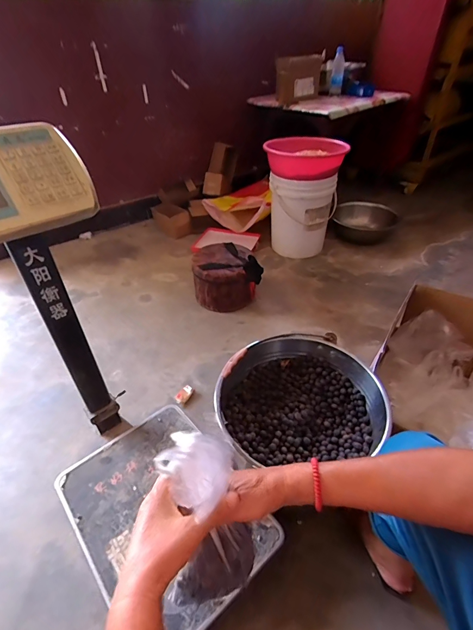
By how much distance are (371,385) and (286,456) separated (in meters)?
0.224

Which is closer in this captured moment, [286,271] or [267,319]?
[267,319]

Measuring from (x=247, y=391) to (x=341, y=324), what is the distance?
0.645 meters

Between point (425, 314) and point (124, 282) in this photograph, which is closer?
point (425, 314)

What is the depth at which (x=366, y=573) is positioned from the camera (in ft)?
2.218

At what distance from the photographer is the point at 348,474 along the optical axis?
350mm

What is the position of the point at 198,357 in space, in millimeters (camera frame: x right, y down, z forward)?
(-129, 146, 1150)

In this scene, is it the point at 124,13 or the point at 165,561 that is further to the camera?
the point at 124,13

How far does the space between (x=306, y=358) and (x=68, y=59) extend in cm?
163.0

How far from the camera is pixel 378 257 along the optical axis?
65.32 inches

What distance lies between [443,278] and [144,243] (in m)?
1.475

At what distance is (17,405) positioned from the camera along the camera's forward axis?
1003mm

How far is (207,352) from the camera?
1.167m

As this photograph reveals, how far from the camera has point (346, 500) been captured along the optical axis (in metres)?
0.351

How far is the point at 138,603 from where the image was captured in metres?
0.259

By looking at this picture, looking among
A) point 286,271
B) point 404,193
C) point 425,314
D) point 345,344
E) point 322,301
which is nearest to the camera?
point 425,314

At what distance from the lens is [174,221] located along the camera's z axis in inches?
69.28

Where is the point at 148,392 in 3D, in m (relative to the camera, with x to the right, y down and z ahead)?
(-0.274, 0.242, 1.042)

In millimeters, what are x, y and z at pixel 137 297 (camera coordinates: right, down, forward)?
(-417, -74, 1411)

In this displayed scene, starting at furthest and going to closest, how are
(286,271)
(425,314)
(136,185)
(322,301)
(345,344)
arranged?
(136,185) → (286,271) → (322,301) → (345,344) → (425,314)

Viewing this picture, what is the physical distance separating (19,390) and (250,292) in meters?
0.836

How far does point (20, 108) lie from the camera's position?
4.604ft

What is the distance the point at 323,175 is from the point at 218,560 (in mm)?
1409
